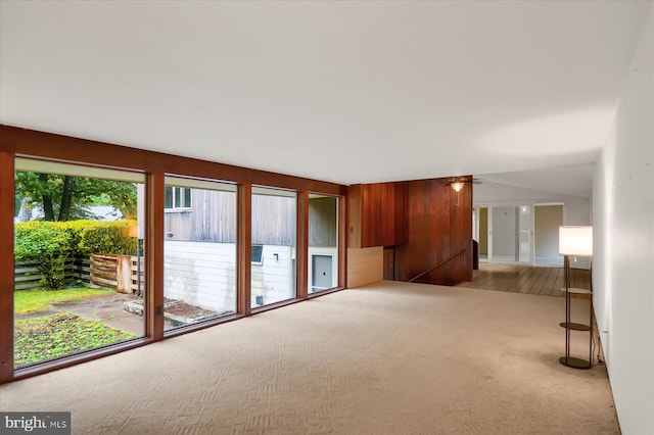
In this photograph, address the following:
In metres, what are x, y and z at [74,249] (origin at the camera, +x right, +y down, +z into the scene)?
(-2.68, 0.34, 3.82)

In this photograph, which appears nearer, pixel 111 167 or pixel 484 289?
pixel 111 167

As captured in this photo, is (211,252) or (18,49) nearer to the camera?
(18,49)

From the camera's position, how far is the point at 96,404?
2.80 metres

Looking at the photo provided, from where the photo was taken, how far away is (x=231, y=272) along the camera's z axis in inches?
217

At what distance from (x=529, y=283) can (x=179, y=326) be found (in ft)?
25.5

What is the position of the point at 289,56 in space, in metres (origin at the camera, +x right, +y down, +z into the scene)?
(-0.20, -0.86, 1.93)

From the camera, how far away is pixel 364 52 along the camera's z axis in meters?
1.88

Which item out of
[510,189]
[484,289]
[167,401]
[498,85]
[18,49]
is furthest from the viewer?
[510,189]

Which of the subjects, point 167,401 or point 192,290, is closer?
point 167,401

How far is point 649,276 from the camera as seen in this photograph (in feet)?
5.33

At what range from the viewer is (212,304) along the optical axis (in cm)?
534

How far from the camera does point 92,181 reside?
13.1 ft

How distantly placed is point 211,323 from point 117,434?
2.59 meters

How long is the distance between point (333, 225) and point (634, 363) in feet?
20.7

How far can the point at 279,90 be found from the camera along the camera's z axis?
94.9 inches

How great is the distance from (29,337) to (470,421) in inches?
159

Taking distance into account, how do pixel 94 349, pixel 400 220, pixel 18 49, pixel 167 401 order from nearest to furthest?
1. pixel 18 49
2. pixel 167 401
3. pixel 94 349
4. pixel 400 220

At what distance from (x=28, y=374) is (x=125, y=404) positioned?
4.18ft

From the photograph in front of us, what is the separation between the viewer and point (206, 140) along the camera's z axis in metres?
3.82

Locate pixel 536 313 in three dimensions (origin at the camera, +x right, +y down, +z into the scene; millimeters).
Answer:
(3277, 1507, 5613)

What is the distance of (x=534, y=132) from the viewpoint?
347cm

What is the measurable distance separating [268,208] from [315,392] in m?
4.09
